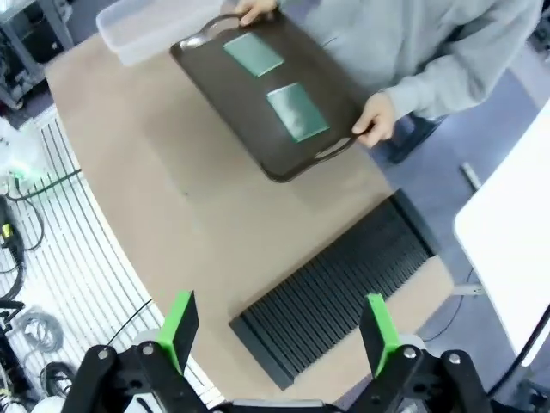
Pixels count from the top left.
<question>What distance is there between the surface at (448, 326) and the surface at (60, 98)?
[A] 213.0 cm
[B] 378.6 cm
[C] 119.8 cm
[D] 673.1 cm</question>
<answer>[A] 213.0 cm</answer>
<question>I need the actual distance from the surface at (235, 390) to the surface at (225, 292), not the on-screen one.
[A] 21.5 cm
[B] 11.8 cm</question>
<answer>[A] 21.5 cm</answer>
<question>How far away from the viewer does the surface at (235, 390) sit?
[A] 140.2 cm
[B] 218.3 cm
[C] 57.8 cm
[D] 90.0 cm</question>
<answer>[C] 57.8 cm</answer>
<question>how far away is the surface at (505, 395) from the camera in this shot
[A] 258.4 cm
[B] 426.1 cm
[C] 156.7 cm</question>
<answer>[C] 156.7 cm</answer>
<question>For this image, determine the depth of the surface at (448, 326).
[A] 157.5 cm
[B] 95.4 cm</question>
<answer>[A] 157.5 cm</answer>
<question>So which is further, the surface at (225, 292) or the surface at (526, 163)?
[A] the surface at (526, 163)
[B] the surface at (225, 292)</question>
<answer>[A] the surface at (526, 163)</answer>
